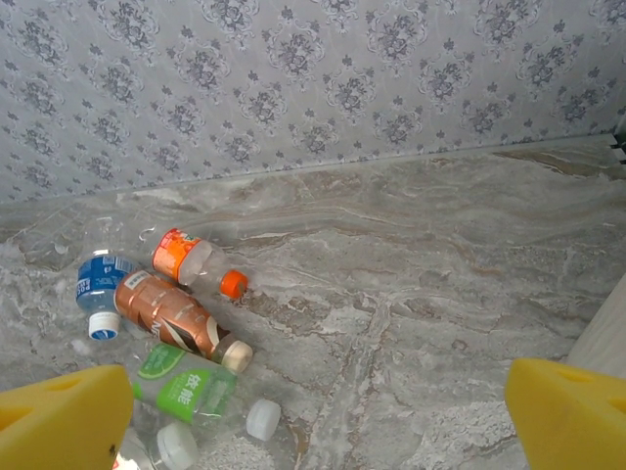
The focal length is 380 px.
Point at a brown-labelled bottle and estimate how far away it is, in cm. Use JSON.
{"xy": [149, 301], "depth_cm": 40.4}
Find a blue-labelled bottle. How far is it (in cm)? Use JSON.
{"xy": [103, 268], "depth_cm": 44.2}
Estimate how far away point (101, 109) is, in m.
0.51
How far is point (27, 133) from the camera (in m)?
0.55
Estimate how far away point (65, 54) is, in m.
0.45
